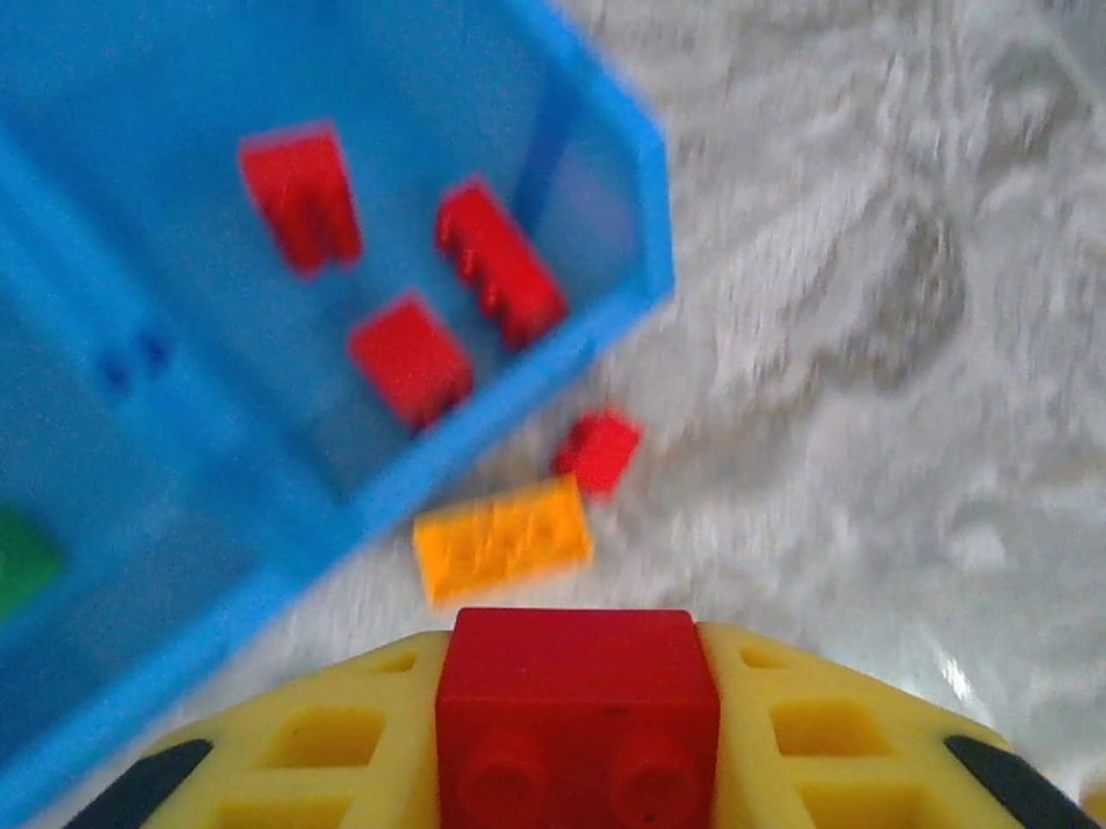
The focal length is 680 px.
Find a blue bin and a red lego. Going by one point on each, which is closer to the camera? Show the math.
Blue bin: at (197, 441), depth ≈ 16.0 cm
Red lego: at (578, 715), depth ≈ 7.1 cm
Compare the depths: 7.1 < 16.0
Closer: red lego
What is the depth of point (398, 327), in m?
0.250
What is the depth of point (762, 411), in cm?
31.0
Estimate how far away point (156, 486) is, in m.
0.255
